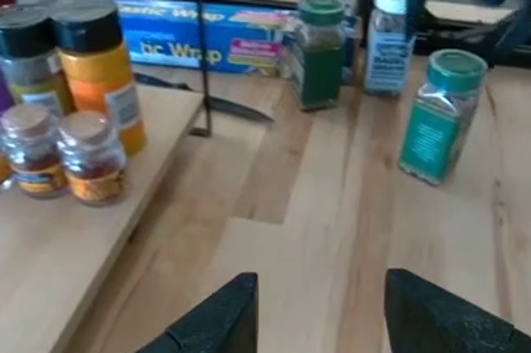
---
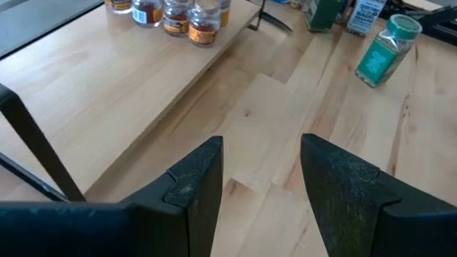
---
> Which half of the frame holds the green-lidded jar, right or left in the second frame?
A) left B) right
B) right
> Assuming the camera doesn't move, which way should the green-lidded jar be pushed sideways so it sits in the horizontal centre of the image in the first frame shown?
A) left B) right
A) left
